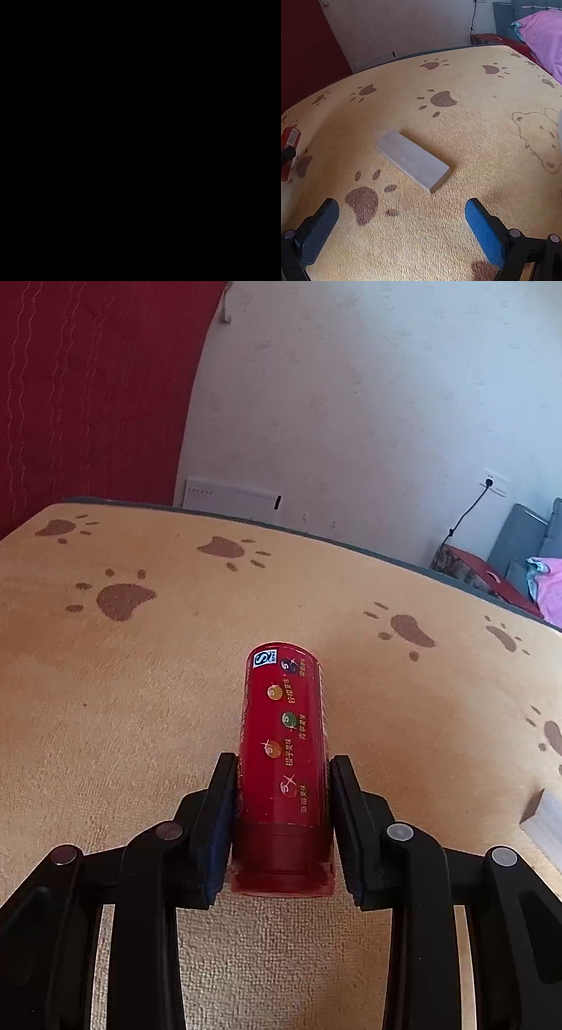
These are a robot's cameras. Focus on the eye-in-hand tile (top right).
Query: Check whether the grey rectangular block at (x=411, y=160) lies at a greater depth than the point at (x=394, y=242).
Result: Yes
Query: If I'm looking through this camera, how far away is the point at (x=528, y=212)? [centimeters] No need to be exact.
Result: Roughly 12 centimeters
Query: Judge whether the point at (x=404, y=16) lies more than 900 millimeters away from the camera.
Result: Yes
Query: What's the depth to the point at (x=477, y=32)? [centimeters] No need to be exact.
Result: Roughly 129 centimeters
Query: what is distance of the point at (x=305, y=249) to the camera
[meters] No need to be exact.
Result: Roughly 0.05 meters
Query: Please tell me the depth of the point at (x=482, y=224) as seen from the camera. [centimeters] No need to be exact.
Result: Roughly 8 centimeters
